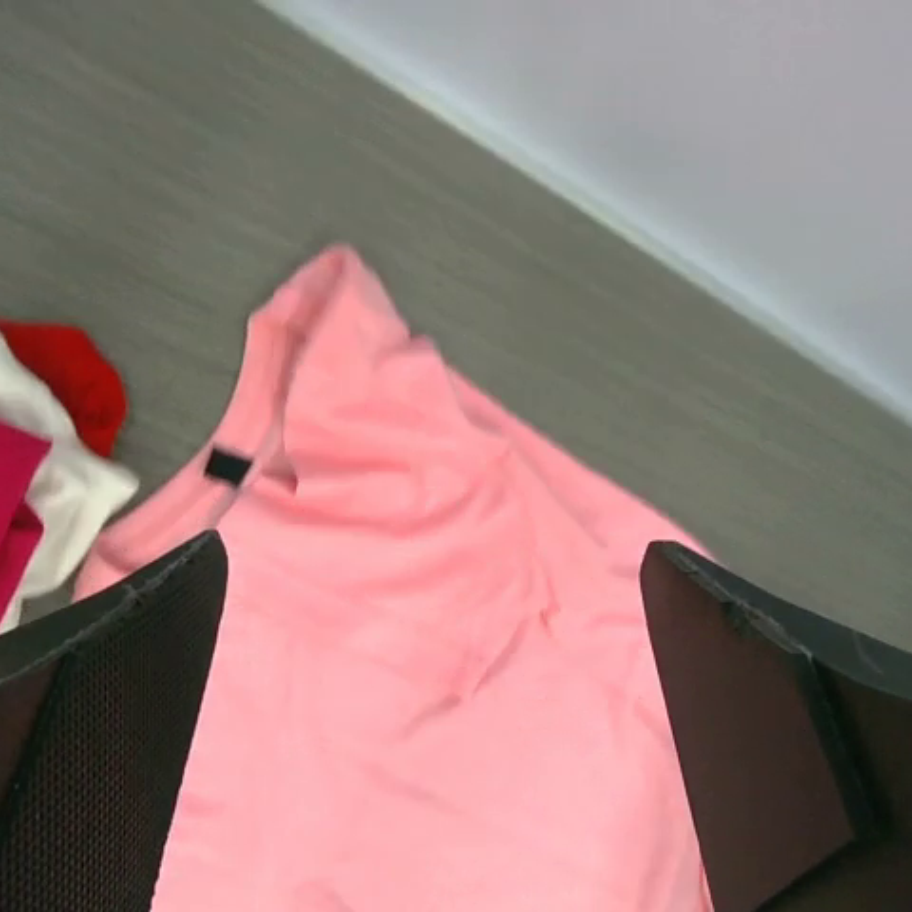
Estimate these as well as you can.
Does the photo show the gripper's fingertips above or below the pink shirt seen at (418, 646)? The gripper's fingertips appear above the pink shirt seen at (418, 646) in the photo.
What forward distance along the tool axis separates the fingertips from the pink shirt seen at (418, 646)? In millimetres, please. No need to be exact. About 102 millimetres along the axis.
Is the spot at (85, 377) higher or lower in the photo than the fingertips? In the photo, the spot at (85, 377) appears higher than the fingertips.
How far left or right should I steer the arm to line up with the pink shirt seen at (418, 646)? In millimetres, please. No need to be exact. Should be 17 millimetres to the left.
